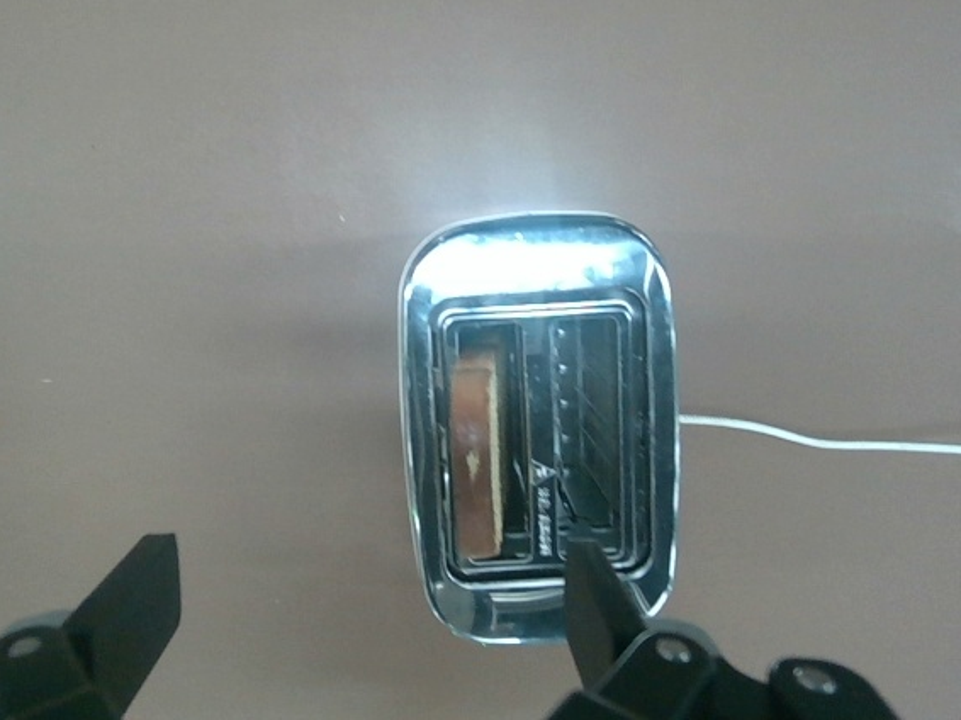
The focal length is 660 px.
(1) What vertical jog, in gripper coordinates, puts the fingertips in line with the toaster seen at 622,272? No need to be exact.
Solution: 6 cm up.
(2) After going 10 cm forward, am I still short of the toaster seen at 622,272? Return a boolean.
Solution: True
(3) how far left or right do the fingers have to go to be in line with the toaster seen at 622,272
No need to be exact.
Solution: 12 cm right.
